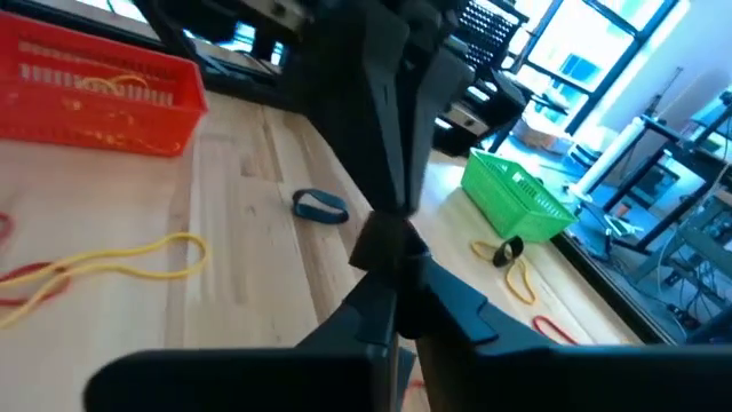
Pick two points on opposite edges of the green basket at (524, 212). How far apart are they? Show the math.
True size ≈ 15.6 cm
Edges: (469, 160), (549, 238)
Size in the image = √((549 - 469)² + (238 - 160)²) = 112 px
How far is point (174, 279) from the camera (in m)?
0.245
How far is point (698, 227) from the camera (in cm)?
258.6
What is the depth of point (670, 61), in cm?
363.1
